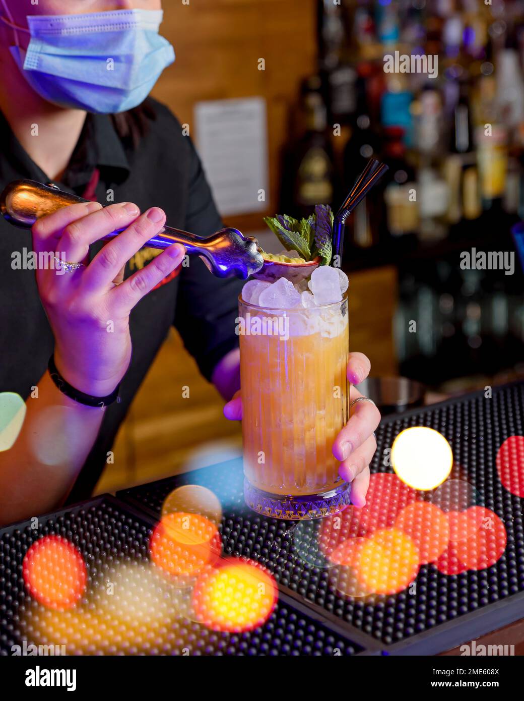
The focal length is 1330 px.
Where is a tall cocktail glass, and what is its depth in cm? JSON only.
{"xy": [294, 408], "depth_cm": 89.4}
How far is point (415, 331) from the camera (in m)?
2.235
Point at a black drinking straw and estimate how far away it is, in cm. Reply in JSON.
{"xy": [352, 202], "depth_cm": 89.6}
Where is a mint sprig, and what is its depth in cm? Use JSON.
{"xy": [305, 233], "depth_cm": 89.9}
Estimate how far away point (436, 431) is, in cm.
105.1
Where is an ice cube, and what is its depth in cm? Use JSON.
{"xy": [279, 295], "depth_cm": 87.6}
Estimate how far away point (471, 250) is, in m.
2.115
